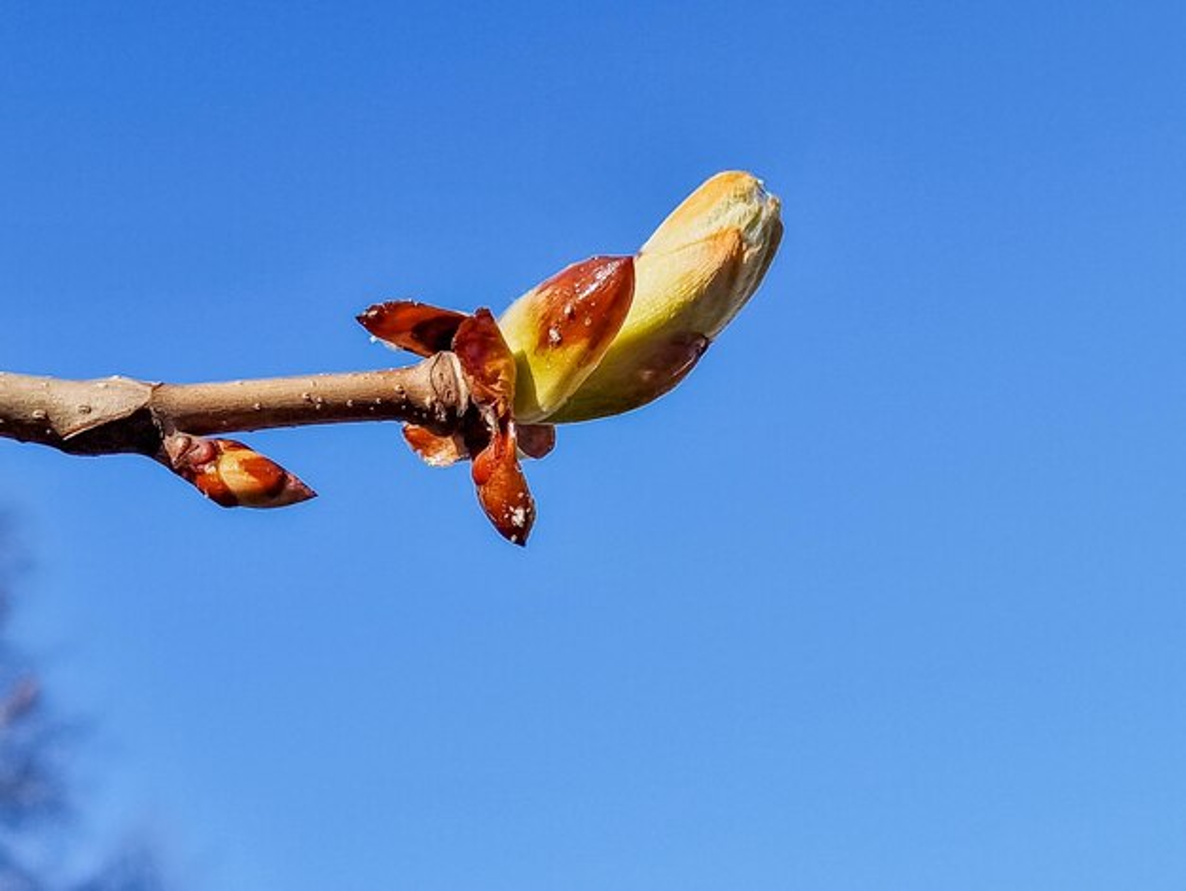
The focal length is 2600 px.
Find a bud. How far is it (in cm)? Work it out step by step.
Location: (682, 294)
Endpoints: (588, 419), (760, 181)
Span in pixels = sqrt((760 - 588)^2 + (419 - 181)^2) = 294 px
Physical span: about 3.2 cm
Distance = focal length * physical span / span in pixels = 2600 * 3.2 / 294 = 28.3 cm
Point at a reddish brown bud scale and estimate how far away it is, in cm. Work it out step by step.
Location: (565, 330)
Endpoints: (516, 418), (614, 256)
Span in pixels = sqrt((614 - 516)^2 + (418 - 256)^2) = 189 px
Physical span: about 2.0 cm
Distance = focal length * physical span / span in pixels = 2600 * 2.0 / 189 = 27.5 cm
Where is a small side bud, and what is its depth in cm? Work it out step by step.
Location: (233, 472)
Endpoints: (165, 450), (313, 497)
Span in pixels = sqrt((313 - 165)^2 + (497 - 450)^2) = 155 px
Physical span: about 1.6 cm
Distance = focal length * physical span / span in pixels = 2600 * 1.6 / 155 = 26.8 cm
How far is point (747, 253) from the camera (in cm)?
28.2
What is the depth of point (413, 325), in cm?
28.2
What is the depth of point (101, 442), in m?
0.262
